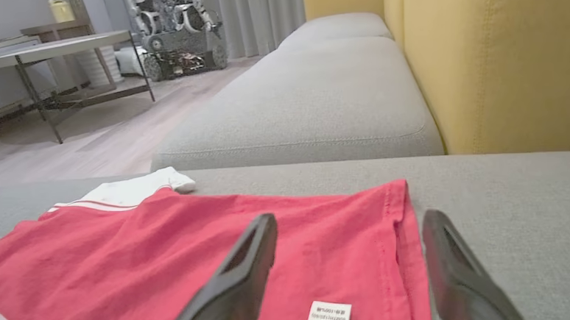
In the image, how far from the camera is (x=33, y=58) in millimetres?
2003

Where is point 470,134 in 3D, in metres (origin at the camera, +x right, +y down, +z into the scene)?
(0.297, -0.043, 0.550)

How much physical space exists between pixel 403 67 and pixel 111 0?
3.72m

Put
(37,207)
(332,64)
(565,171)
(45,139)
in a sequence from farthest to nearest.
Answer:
(45,139)
(332,64)
(37,207)
(565,171)

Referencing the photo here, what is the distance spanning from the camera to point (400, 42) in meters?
1.45

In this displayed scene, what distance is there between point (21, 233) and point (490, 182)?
468 millimetres

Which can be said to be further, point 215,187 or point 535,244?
point 215,187

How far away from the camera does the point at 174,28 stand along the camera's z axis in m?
3.47

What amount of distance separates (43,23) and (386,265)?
3718 mm

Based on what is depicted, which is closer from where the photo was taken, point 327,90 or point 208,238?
point 208,238

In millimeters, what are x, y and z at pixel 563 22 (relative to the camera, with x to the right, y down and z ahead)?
(358, -182, 431)

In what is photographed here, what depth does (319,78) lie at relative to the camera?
89.8 cm

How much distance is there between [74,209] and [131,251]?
0.13m

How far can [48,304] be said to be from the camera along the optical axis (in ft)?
0.97

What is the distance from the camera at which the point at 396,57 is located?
3.699 feet

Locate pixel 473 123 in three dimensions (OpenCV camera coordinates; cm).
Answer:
(29.6, -6.0, 54.0)

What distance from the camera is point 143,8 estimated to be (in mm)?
3558

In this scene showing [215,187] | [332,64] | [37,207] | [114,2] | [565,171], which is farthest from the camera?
[114,2]

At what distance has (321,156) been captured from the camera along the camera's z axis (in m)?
0.64

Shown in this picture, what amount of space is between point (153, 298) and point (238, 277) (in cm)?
21.7

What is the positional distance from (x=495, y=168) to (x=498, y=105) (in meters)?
0.18

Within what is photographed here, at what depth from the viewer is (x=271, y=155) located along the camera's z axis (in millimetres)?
658

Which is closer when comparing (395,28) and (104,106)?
(395,28)
